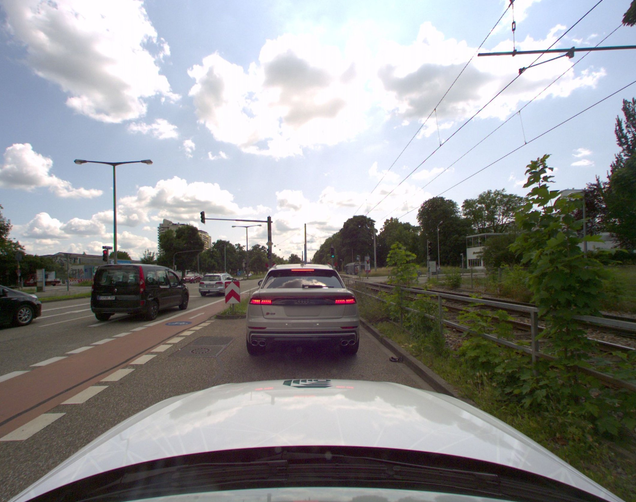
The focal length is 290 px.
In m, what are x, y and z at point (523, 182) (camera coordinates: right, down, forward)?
(2.09, -0.68, 3.16)

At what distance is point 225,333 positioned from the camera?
6793 millimetres

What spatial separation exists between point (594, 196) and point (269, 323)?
1152 inches

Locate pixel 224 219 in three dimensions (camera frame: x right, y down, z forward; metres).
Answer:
(-7.29, -2.38, 22.40)

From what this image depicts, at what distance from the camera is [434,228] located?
7059 centimetres

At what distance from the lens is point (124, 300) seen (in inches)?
326

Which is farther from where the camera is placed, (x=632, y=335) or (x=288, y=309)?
(x=632, y=335)

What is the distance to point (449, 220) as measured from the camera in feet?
223

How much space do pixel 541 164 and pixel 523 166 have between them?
7.0 inches

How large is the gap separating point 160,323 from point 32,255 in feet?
223

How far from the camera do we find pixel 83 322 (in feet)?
27.7

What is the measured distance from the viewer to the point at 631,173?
1164 cm

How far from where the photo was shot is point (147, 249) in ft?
202

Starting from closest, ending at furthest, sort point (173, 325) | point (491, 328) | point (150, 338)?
1. point (491, 328)
2. point (150, 338)
3. point (173, 325)

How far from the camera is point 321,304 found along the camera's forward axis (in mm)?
4634

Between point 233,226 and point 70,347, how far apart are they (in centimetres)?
5136

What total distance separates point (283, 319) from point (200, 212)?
19712mm

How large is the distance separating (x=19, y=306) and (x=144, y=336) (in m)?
4.72

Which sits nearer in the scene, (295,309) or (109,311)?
(295,309)

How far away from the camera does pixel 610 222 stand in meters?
19.9

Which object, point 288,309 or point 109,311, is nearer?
point 288,309

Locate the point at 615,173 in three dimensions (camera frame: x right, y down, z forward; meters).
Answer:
(11.30, -2.87, 11.99)

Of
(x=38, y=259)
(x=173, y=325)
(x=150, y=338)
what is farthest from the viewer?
(x=38, y=259)
